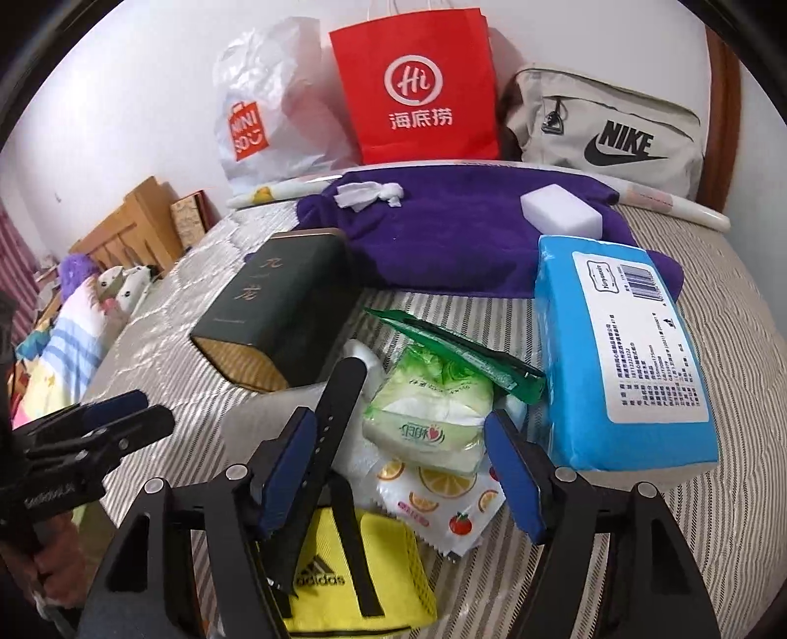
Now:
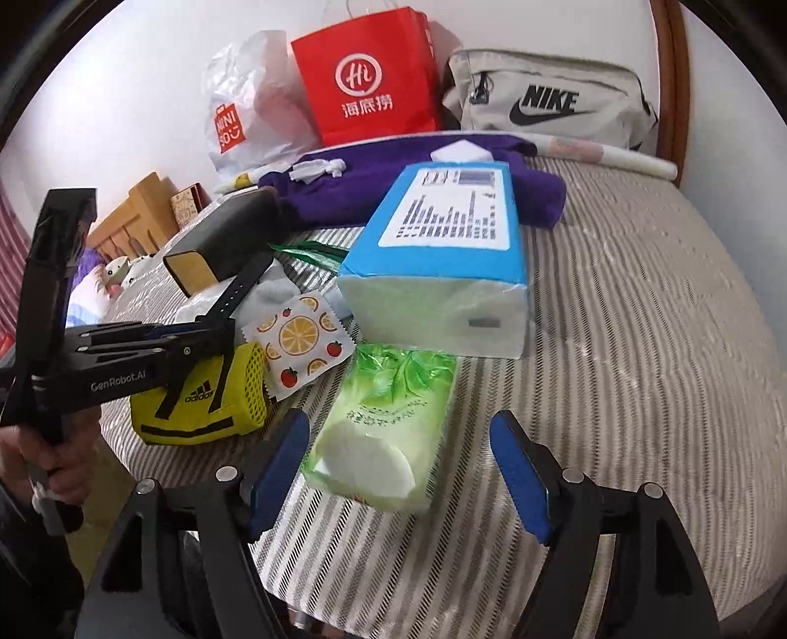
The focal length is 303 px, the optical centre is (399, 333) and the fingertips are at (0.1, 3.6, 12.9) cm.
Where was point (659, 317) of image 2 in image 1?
[745, 419]
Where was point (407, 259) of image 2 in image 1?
[641, 444]
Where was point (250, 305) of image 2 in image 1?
[358, 442]
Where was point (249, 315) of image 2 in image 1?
[362, 459]
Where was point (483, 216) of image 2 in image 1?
[680, 364]
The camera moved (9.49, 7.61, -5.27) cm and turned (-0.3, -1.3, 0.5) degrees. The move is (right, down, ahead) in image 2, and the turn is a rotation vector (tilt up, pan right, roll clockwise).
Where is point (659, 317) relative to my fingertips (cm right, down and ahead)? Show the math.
Match in image 1: (745, 419)
Lens distortion: too large to triangulate
Depth by eye ≈ 15.2 cm
Right of the camera ≈ 18.1 cm
Down from the camera ≈ -1.1 cm
From the fingertips = (right, down, depth) - fingertips = (18.1, -1.1, 15.2) - (0.1, 3.6, 12.9) = (18.0, -4.7, 2.3) cm
Between the fingers? no
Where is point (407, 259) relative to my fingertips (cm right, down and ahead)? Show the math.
Match in image 1: (641, 444)
Lens distortion: too large to triangulate
Depth by eye ≈ 13.4 cm
Right of the camera = (x - centre x) × depth / focal length = (407 - 399) × 13.4 / 303 = 0.4 cm
Down from the camera = (y - centre y) × depth / focal length = (259 - 333) × 13.4 / 303 = -3.3 cm
From the fingertips = (right, down, depth) - fingertips = (0.4, -3.3, 13.4) - (0.1, 3.6, 12.9) = (0.3, -6.9, 0.5) cm
Between the fingers? no
